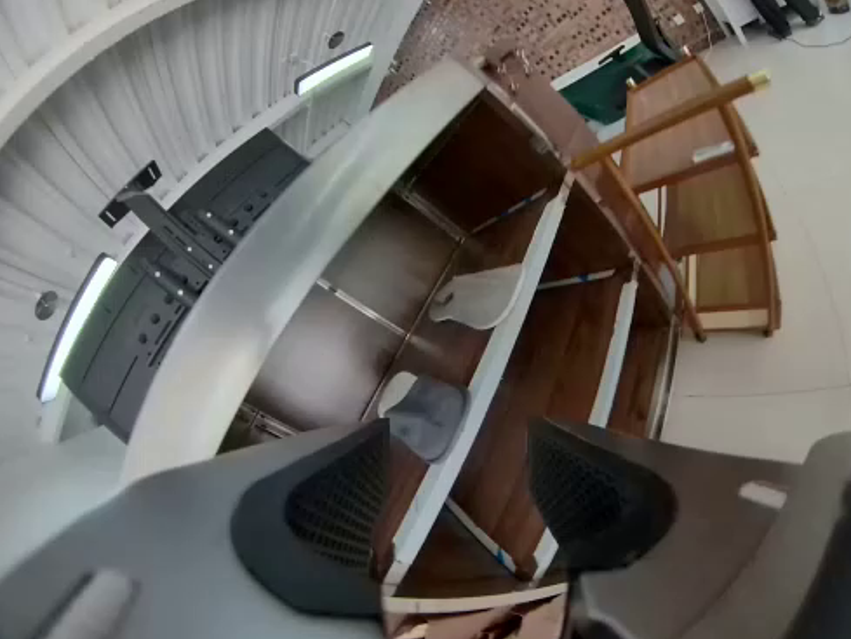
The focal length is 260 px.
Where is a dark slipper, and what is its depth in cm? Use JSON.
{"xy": [427, 415], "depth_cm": 31.2}
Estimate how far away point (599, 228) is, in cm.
53.7
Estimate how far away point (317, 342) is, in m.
0.598
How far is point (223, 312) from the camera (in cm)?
18.1
